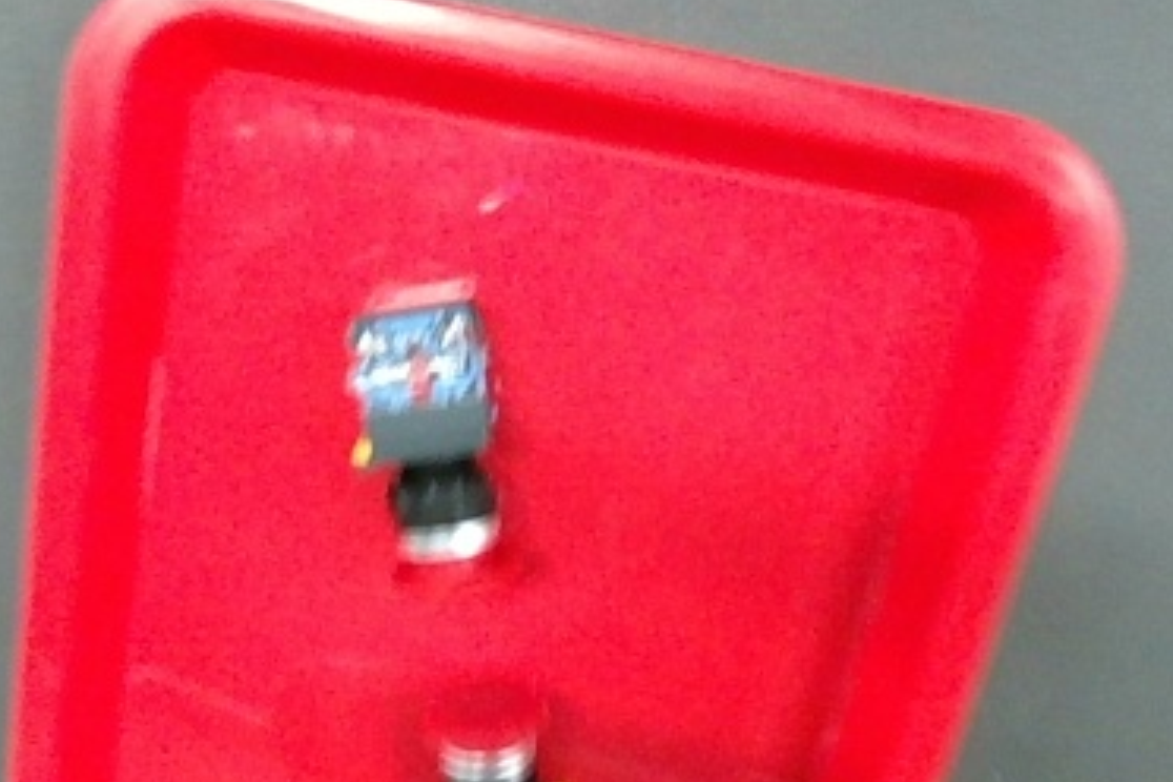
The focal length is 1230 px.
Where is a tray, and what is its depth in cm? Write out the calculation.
Position in the image: (786, 402)
Opposite edges: (32, 489), (982, 677)
Size in pixels = √((982 - 32)² + (677 - 489)²) = 968 px
Real size ≈ 27.1 cm
Distance from the camera = focal length · real size / size in pixels = 1230 · 27.1 / 968 = 34.4 cm
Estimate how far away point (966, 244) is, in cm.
32.6
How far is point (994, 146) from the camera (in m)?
0.30
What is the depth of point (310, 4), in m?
0.30
